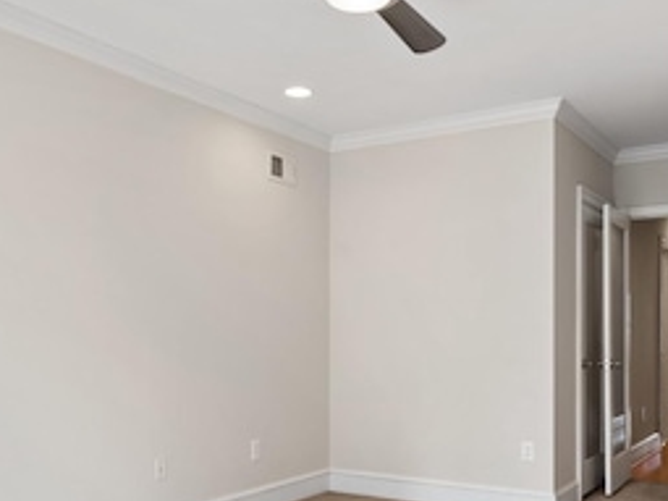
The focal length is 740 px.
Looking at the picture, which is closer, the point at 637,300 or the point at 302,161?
the point at 302,161

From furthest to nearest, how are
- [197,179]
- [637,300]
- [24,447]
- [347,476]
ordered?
[637,300] > [347,476] > [197,179] > [24,447]

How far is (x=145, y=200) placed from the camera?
403cm

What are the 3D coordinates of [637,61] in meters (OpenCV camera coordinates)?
(1.57, -0.95, 3.90)

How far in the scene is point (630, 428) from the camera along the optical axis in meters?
6.04

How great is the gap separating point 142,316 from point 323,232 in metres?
1.76

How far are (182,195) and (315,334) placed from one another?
1.50 metres

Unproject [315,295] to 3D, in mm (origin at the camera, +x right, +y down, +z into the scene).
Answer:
(-122, 336, 5249)

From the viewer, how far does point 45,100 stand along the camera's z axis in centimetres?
360

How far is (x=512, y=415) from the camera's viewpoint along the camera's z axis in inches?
180

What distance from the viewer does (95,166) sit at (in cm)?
379

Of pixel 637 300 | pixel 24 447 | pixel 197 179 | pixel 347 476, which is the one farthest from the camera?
pixel 637 300

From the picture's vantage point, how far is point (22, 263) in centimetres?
340

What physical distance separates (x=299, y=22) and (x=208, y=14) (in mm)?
407

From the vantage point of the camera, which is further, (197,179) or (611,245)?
(611,245)

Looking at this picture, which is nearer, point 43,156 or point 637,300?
point 43,156

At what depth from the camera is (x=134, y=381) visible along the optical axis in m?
3.87

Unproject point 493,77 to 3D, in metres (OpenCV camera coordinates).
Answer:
(0.89, -0.93, 4.19)

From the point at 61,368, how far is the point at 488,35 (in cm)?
256

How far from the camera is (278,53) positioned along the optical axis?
3.90 meters

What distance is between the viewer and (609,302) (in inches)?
205

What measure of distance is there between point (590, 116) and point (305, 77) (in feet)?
6.27

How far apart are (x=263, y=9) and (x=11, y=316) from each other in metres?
1.74
